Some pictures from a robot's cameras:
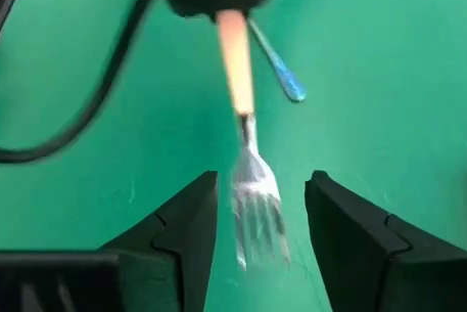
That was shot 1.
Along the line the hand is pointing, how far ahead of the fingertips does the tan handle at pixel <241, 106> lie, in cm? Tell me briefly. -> Looks like 11.2 centimeters.
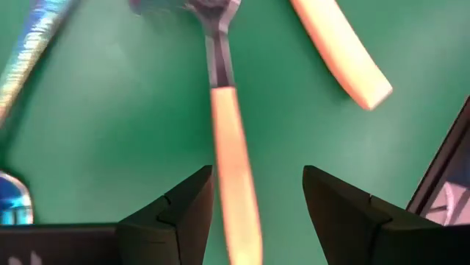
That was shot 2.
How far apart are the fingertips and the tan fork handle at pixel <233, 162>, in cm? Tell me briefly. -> The tan fork handle at pixel <233, 162> is 1.4 centimeters away.
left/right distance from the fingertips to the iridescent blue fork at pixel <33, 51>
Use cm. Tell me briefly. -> Estimate: 9.5 centimeters to the left.
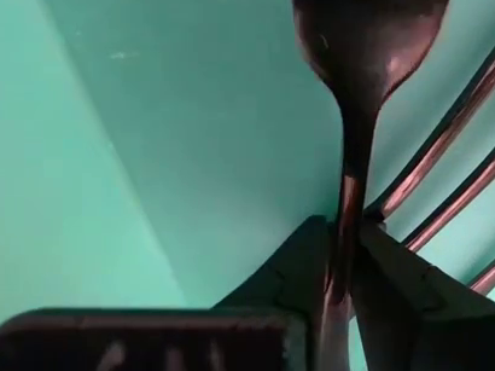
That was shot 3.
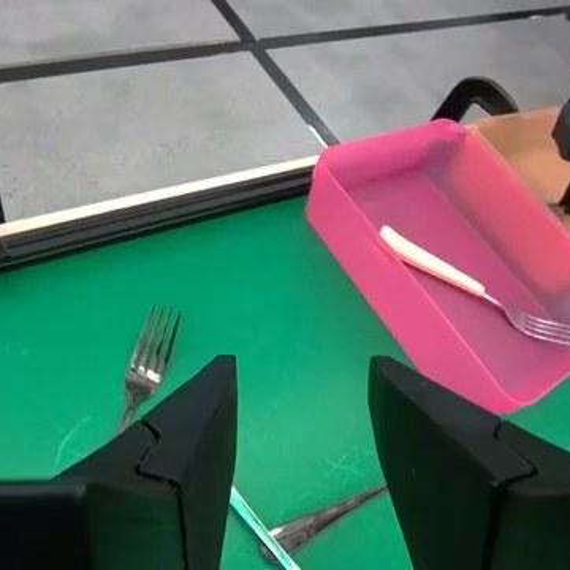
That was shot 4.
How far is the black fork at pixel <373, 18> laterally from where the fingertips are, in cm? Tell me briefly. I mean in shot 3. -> That's 0.2 centimeters to the right.
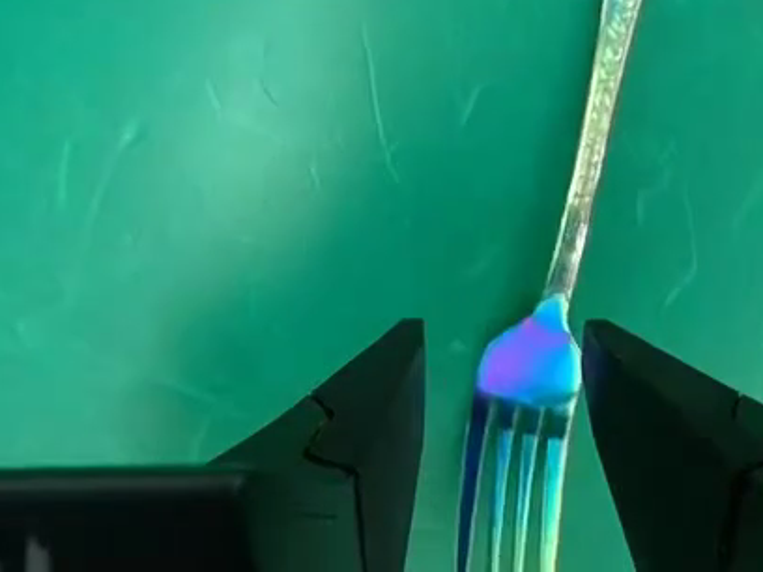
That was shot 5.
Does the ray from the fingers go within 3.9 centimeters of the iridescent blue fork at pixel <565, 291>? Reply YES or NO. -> YES
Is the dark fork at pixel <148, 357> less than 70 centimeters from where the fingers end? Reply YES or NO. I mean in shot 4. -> YES
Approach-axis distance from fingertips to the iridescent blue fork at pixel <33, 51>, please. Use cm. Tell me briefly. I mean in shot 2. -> 0.7 centimeters or so.
